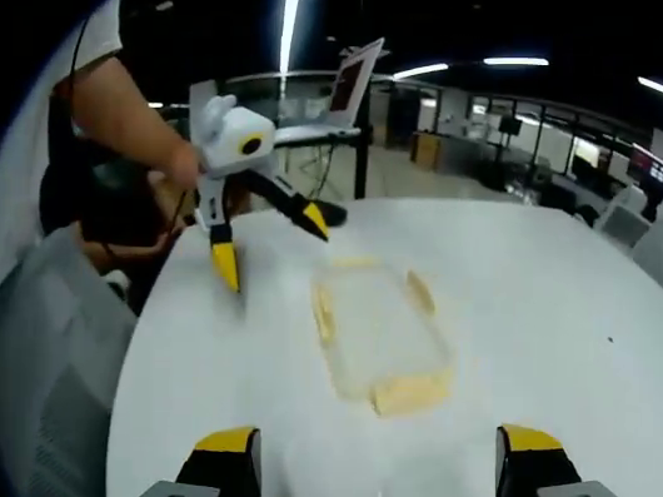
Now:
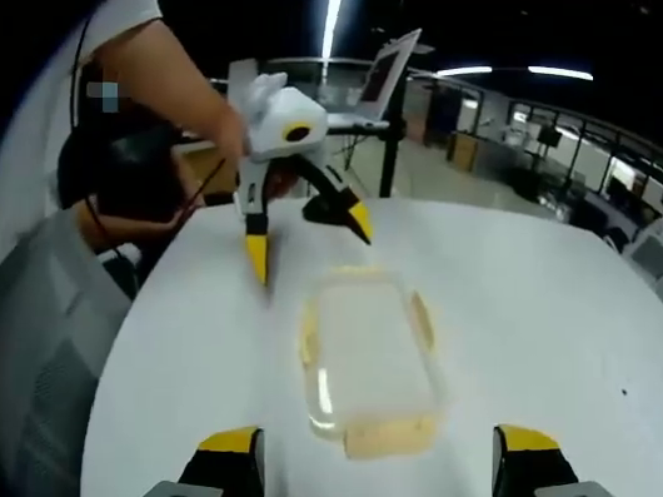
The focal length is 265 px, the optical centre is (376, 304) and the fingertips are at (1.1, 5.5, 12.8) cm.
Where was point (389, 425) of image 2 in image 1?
[410, 380]
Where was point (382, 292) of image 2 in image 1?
[377, 277]
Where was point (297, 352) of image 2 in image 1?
[312, 330]
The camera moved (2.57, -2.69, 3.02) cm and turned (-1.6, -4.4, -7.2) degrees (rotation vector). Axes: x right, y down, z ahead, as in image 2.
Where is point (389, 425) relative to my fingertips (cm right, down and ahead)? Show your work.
Same point in image 1: (410, 380)
Lens distortion: too large to triangulate
Depth by eye ≈ 17.6 cm
Right of the camera ≈ 0.9 cm
Down from the camera ≈ 8.7 cm
Offset = (right, down, depth) - fingertips = (0.9, 8.7, 17.6) - (1.1, 5.5, 12.8) = (-0.2, 3.2, 4.8) cm
Would closing now pinch that exact spot? no
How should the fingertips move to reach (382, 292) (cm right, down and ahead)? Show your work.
Same point in image 1: (377, 277)
Lens distortion: small
Corrected for the turn = (377, 277) rotated by (1.6, 4.4, 7.2) degrees = (401, 271)
Parallax in y = 271 - 292 = -21 px
Pixels from centre = 271 - 304 = -33 px
Depth = (focal length × move down - pixels from centre × move ahead) / parallax = (265 × (-2.69) - (-33) × 3.02) / (-21) = (-712.85 - (-99.66)) / (-21) = -613.19 / (-21) = 29.2 cm
Right of the camera = (x - centre x) × depth / focal length = (382 - 376) × 29.2 / 265 = 0.7 cm
Down from the camera = (y - centre y) × depth / focal length = (292 - 304) × 29.2 / 265 = -1.3 cm
Offset = (right, down, depth) - fingertips = (0.7, -1.3, 29.2) - (1.1, 5.5, 12.8) = (-0.4, -6.8, 16.4) cm
Would closing now pinch that exact spot? no
